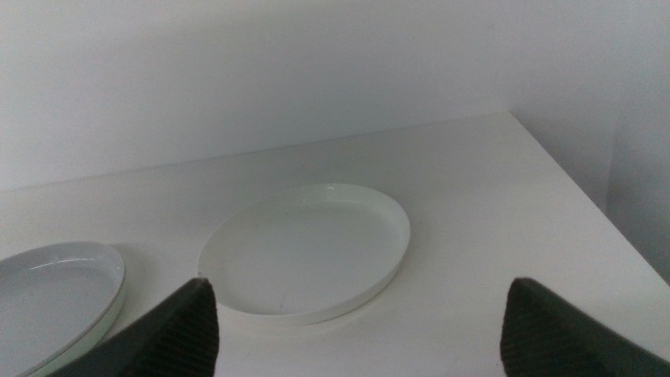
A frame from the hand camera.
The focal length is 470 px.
Q: Looking from the camera, how much further away is point [239, 82] than the white bowl at [304, 251]?
A: 182 mm
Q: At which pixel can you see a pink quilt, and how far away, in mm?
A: no pink quilt in view
Q: is the camera less than 200 mm away from the pale grey bowl at [52, 283]
A: no
Q: Let me know whether point [272, 208] is farther from the camera than 300 mm.
A: yes
